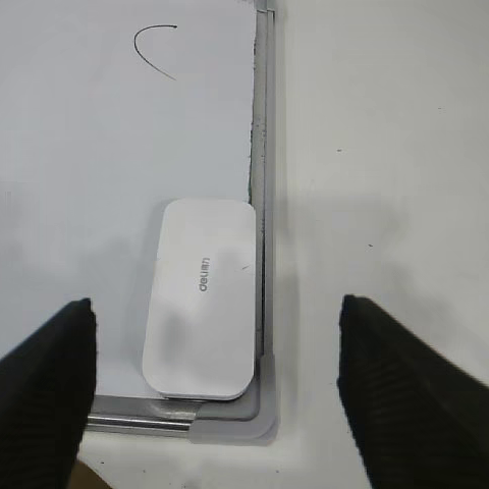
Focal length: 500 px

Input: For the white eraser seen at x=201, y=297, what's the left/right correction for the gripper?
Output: About 6 millimetres left, I think.
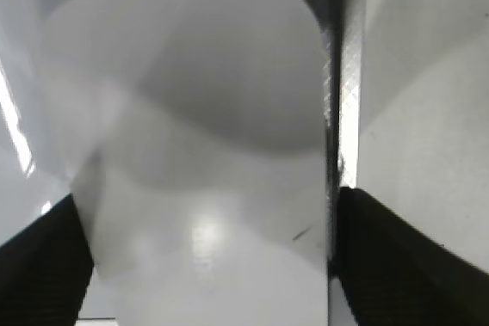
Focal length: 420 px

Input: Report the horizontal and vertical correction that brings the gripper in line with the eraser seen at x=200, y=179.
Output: 3 millimetres left and 23 millimetres up.
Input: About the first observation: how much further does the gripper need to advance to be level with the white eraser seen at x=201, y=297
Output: Around 148 millimetres to go.
